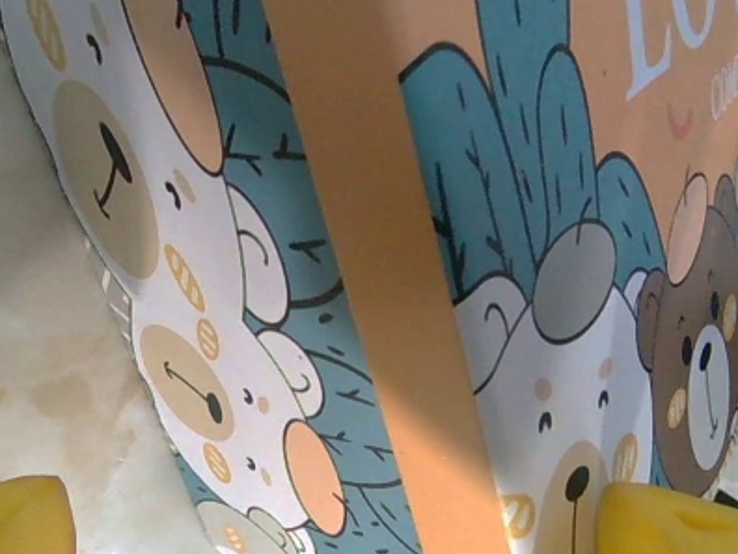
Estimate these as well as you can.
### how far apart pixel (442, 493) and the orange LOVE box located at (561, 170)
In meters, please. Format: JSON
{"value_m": 0.034}

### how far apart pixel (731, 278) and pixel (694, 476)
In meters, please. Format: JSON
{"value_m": 0.037}

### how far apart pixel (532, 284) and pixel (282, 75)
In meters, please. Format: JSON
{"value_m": 0.030}

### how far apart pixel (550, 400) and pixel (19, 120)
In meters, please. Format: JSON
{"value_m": 0.085}

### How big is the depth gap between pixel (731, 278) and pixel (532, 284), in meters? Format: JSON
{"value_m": 0.064}

